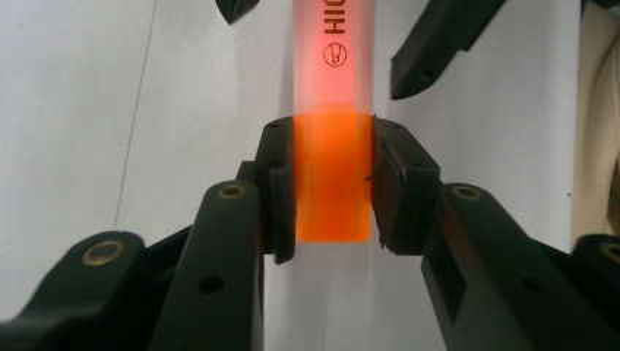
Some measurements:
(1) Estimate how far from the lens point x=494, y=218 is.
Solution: approximately 2.7 in
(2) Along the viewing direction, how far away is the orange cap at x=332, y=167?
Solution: approximately 3.4 in
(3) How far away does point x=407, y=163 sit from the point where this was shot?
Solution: approximately 3.0 in
